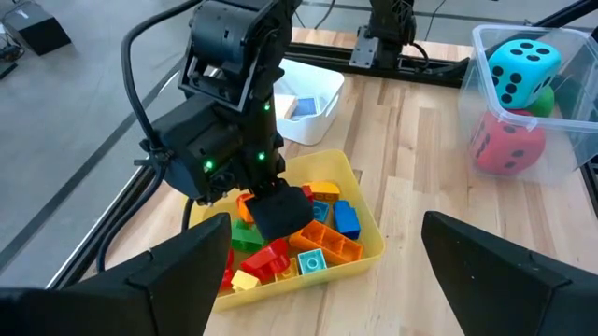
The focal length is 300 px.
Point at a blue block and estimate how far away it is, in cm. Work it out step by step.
Location: (348, 227)
Endpoints: (339, 200), (351, 238)
Apparent span = sqrt((351 - 339)^2 + (238 - 200)^2) = 40 px
Actual span: about 6.1 cm
Distance = focal length * actual span / apparent span = 300 * 6.1 / 40 = 45.8 cm
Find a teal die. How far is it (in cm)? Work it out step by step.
Location: (524, 62)
Endpoints: (496, 50), (541, 88)
Apparent span = sqrt((541 - 496)^2 + (88 - 50)^2) = 59 px
Actual span: about 9.0 cm
Distance = focal length * actual span / apparent span = 300 * 9.0 / 59 = 45.8 cm
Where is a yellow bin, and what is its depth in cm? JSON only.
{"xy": [324, 166], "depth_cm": 50.2}
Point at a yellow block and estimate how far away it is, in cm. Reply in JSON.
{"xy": [291, 272], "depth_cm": 40.5}
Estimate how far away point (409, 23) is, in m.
0.622
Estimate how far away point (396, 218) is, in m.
0.479
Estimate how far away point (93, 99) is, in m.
2.168
